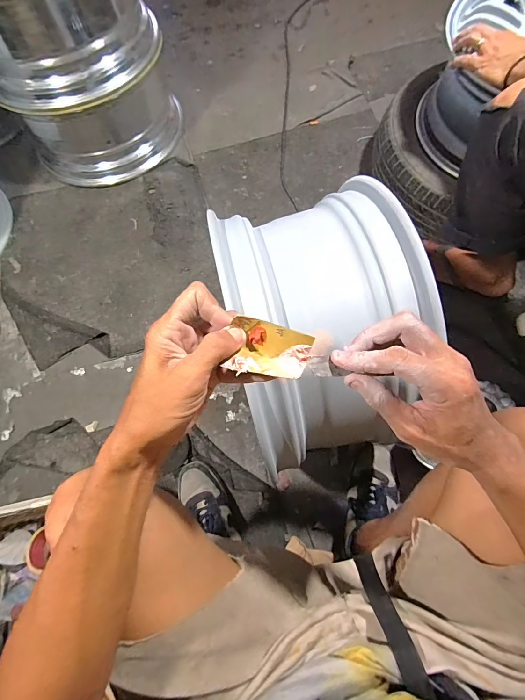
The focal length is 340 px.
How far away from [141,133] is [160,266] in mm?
431

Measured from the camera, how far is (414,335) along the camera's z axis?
26.1 centimetres

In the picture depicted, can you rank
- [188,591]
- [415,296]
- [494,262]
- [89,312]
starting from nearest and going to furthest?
1. [188,591]
2. [415,296]
3. [494,262]
4. [89,312]

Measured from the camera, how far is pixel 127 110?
3.147 feet

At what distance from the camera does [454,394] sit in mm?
244

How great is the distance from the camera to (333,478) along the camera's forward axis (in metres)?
0.768

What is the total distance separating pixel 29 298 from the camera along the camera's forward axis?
0.897 metres

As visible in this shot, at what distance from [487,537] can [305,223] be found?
426 mm

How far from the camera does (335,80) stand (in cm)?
111.2

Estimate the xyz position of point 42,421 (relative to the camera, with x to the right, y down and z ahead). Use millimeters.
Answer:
(-516, 167, 809)

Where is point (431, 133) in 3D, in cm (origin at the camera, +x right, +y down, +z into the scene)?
(40.1, -51.5, 81.6)

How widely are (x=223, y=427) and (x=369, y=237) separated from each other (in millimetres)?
517

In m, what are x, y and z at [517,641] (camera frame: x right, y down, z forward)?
(0.237, 0.272, 0.320)

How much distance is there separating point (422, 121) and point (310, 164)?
0.305 meters

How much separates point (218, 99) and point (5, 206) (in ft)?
2.413

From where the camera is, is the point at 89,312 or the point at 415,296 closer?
the point at 415,296

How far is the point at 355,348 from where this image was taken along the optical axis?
282 millimetres

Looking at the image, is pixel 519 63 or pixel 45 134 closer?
pixel 519 63

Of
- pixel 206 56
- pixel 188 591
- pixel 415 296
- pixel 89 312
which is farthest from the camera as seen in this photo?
pixel 206 56

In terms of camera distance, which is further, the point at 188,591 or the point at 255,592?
the point at 255,592

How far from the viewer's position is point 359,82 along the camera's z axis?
1.097 meters

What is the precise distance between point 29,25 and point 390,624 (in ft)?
4.017

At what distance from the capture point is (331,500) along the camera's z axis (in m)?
0.715
